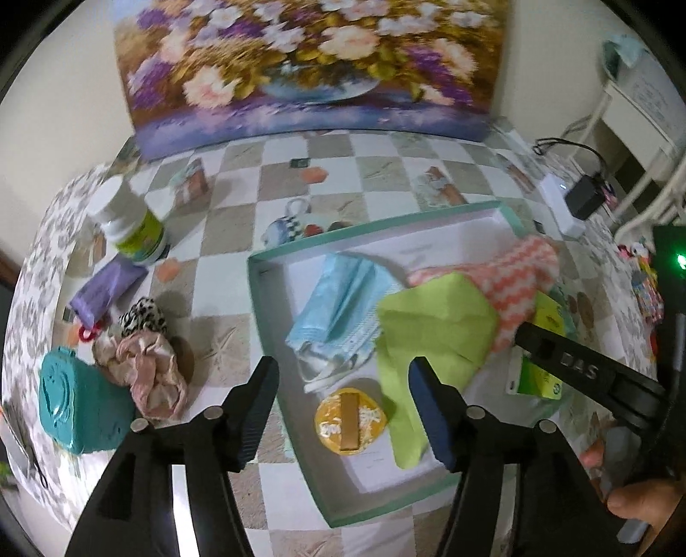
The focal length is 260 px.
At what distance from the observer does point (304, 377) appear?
0.205m

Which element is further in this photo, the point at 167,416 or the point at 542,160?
the point at 542,160

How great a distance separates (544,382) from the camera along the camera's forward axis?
181mm

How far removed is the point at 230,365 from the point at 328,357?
8.7cm

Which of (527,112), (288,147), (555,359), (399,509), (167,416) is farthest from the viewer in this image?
(527,112)

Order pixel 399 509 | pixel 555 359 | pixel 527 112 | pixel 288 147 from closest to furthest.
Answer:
1. pixel 555 359
2. pixel 399 509
3. pixel 288 147
4. pixel 527 112

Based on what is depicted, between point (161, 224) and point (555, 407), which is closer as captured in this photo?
point (555, 407)

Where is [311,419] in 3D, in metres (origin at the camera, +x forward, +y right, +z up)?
(0.192, -0.024, -0.100)

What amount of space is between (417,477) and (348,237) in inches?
8.77

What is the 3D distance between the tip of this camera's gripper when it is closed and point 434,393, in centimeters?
5.5

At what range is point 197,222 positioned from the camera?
0.880 feet

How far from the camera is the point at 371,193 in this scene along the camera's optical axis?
0.943ft

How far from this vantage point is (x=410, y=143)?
0.335 metres

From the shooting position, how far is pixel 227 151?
32.1 cm

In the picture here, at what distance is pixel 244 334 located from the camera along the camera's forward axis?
22.0 centimetres

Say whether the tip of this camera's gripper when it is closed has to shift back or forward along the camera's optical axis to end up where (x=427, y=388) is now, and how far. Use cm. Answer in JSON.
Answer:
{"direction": "back", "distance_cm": 4.0}

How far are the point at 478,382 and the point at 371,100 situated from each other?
0.387 meters

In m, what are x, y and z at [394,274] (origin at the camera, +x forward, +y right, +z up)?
(0.243, 0.050, 0.018)

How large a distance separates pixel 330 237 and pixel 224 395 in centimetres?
16.9

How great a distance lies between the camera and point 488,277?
0.196m

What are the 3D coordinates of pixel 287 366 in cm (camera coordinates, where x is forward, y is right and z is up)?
(20.8, -4.5, -6.0)

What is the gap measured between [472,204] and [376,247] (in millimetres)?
123

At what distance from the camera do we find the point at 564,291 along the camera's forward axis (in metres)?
0.252

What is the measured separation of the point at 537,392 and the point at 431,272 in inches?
6.10

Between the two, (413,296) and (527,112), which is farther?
(527,112)

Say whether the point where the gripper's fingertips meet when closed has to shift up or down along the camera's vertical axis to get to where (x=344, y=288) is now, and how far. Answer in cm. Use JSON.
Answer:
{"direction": "up", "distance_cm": 3.9}

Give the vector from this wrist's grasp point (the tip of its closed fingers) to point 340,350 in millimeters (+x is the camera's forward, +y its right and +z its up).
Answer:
(73, 0, -9)
